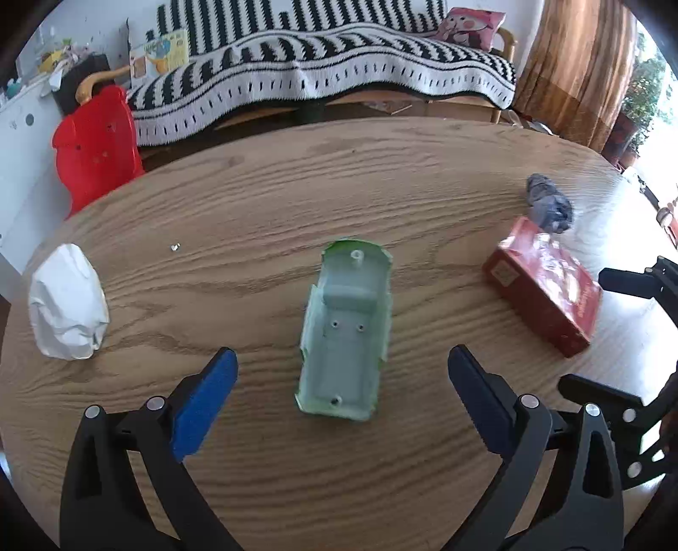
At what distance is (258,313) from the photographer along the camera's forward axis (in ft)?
0.450

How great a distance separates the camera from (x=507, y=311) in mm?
135

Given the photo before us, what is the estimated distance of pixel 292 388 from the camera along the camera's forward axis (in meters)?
0.116

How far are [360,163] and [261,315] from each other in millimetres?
149

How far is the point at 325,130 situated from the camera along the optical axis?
24.1 centimetres

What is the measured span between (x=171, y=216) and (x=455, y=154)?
26.7 centimetres

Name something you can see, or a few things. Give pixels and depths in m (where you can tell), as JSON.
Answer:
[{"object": "round wooden table", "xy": [263, 198], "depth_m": 0.185}, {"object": "pale green plastic shell", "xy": [345, 331], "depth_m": 0.112}, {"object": "red plastic chair", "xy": [95, 143]}, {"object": "tiny scrap", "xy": [174, 247], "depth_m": 0.163}, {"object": "black-and-white striped blanket", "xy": [321, 71], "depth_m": 0.579}, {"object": "pink cushion", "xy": [470, 23]}]

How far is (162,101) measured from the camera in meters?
0.492

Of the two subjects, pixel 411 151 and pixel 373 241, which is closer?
pixel 373 241

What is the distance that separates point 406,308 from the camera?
138 mm

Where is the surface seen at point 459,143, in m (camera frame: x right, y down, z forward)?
(0.130, -0.143, 0.236)

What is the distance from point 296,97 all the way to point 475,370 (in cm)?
77.6

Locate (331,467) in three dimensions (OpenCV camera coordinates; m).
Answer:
(-0.004, 0.087, 0.095)

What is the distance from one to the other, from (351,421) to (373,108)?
1518 millimetres

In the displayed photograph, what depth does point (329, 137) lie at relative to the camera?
9.17 inches

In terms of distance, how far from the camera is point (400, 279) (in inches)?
5.81

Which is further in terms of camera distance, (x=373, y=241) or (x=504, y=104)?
(x=504, y=104)

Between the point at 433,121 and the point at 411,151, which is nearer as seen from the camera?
the point at 411,151
